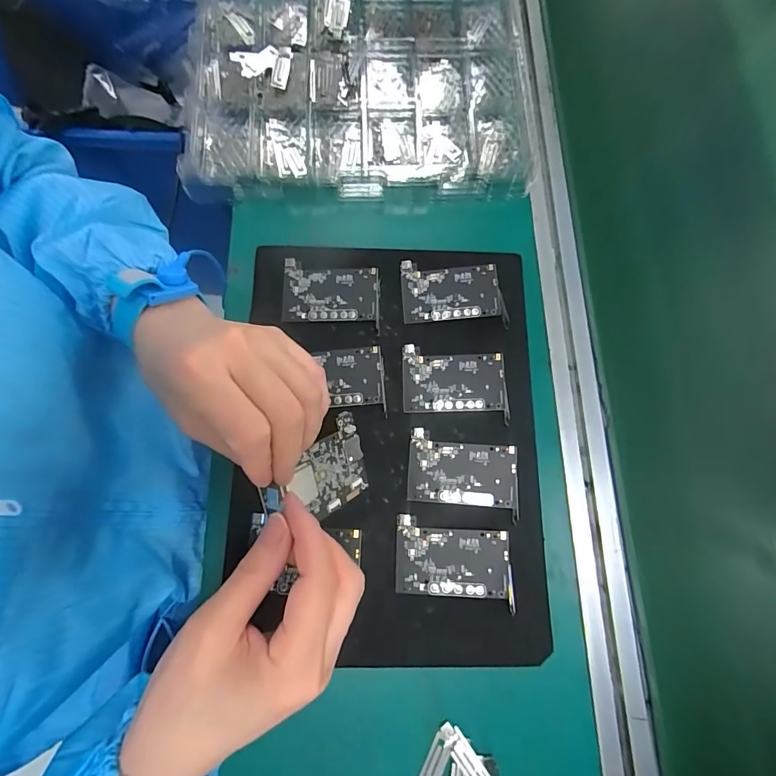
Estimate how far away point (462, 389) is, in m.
0.338
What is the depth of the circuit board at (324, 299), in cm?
35.8
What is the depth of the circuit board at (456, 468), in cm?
32.5
